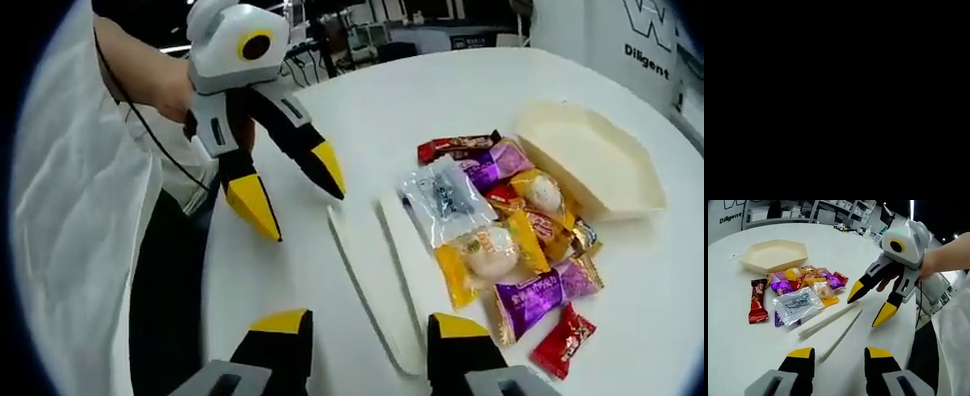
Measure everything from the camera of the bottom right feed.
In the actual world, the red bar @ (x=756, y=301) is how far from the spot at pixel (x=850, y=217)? 3.698m
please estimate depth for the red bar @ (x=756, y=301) 0.138m
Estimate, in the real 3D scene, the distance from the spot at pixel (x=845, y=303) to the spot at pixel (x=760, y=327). 0.170m
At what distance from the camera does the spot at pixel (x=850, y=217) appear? 2.689m
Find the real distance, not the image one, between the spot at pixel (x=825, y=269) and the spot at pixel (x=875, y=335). 0.199m
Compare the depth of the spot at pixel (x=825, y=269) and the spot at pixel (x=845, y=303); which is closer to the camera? the spot at pixel (x=845, y=303)
